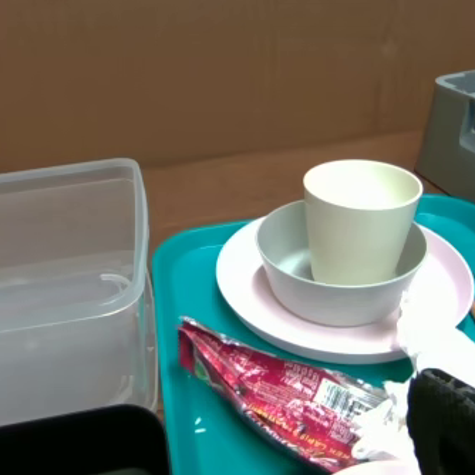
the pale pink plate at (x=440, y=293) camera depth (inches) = 13.1
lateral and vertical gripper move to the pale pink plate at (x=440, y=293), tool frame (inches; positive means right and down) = (7.1, 4.7)
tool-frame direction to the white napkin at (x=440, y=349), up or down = down
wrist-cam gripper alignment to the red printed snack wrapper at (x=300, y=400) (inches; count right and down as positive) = (2.5, 5.2)
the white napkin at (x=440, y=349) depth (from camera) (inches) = 10.3
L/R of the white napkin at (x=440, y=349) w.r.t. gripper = right
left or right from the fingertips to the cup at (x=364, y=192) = right
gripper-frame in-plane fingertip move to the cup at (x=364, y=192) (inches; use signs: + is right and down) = (4.9, 2.1)
